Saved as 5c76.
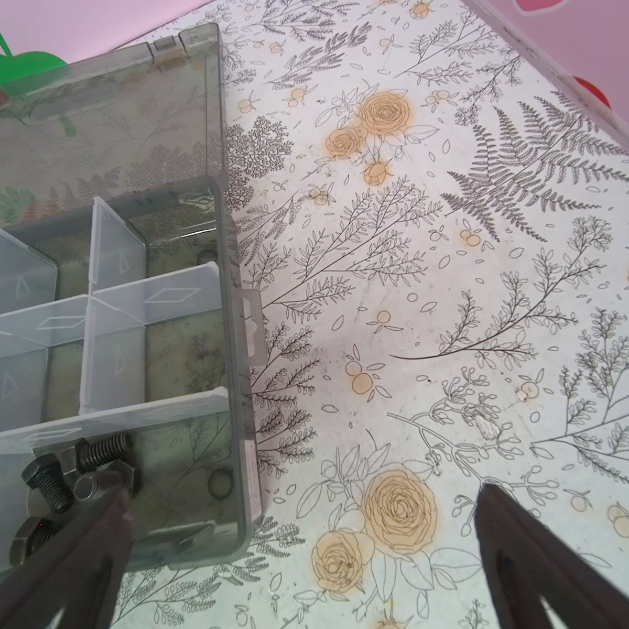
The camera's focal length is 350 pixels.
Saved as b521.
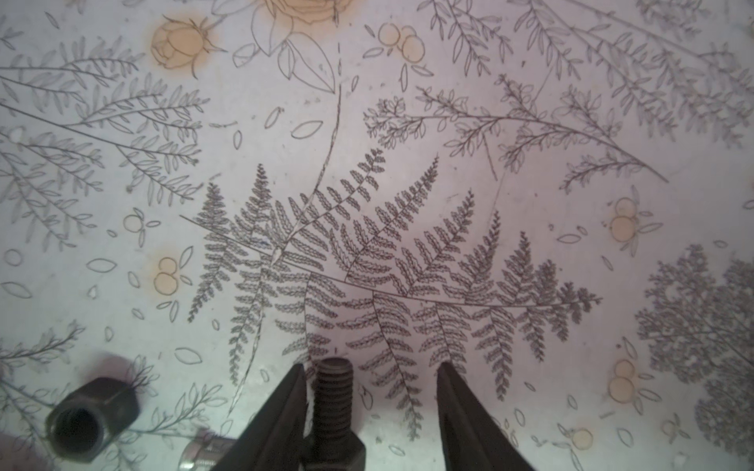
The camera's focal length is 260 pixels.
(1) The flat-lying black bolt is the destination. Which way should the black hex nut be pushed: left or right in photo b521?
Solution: Right.
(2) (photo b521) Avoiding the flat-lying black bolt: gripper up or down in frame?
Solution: Up.
